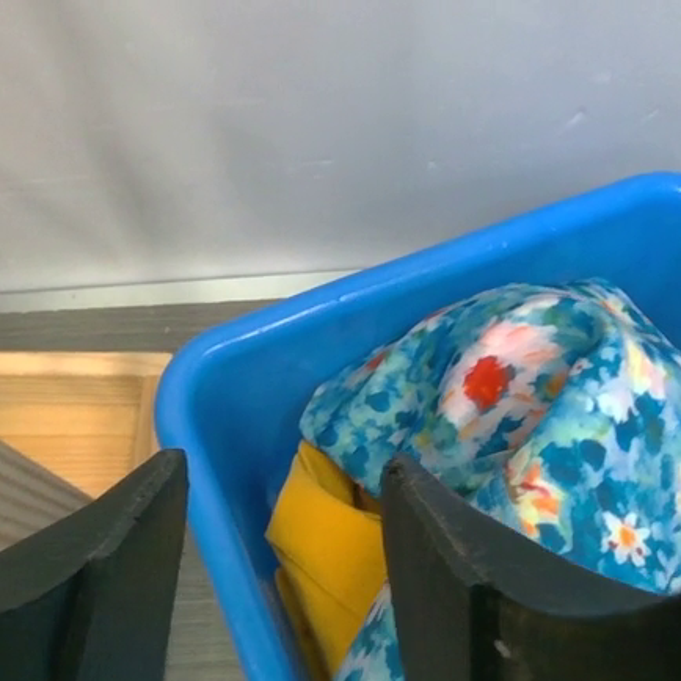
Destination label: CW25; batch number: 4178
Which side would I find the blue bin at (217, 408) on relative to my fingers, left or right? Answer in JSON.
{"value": "left"}
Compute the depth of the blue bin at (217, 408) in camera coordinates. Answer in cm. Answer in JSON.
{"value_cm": 33.0}
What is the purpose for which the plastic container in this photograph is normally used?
Holding or storing items
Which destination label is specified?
CW25
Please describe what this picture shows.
The picture shows a blue plastic bin holding a floral-patterned fabric and a yellow item, with dark gripper fingers in the foreground and a pale grey surface behind.
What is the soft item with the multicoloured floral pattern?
A piece of fabric
